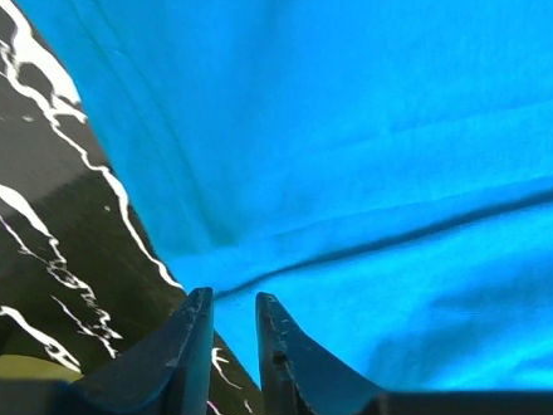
### does point (16, 103) sit further than 300 millimetres away from the lens
Reply YES or NO.
NO

### Between point (287, 326) and point (362, 360), what's the distance? [mm] Tell me briefly.
Just about 83 millimetres.

### depth check: point (74, 15) vs point (362, 360), which is farther
Answer in a sentence.
It would be point (362, 360).

